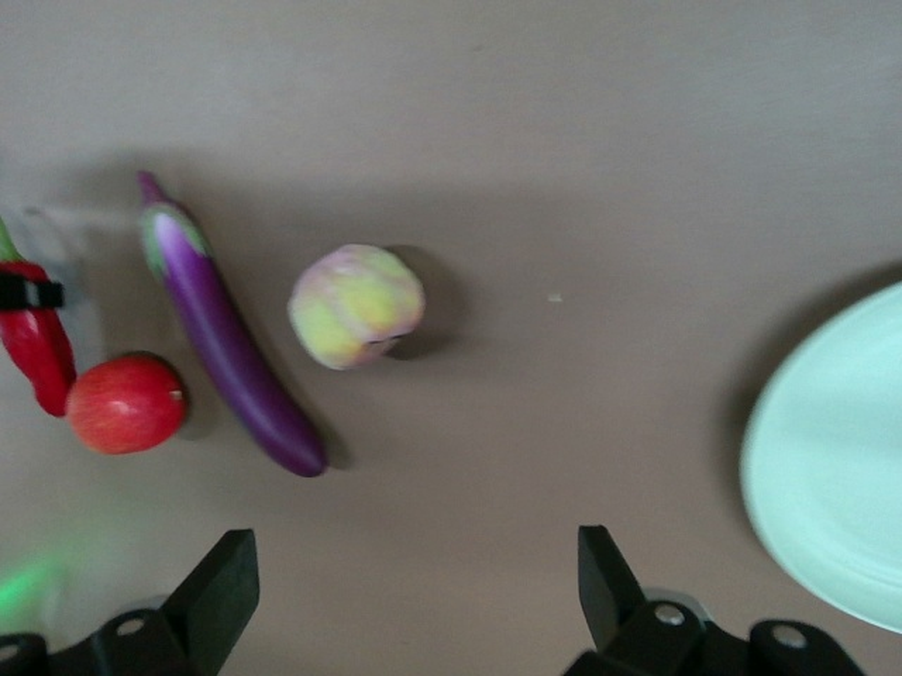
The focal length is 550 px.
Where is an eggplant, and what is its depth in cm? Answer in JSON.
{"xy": [176, 249], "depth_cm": 36.3}
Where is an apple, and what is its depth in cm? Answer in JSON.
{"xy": [127, 404], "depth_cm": 39.4}
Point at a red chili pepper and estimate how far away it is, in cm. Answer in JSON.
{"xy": [33, 334], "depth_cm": 40.6}
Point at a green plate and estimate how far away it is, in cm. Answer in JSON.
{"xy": [822, 454], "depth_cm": 31.2}
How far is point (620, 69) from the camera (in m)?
0.287
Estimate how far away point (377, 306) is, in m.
0.305
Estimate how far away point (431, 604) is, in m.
0.447
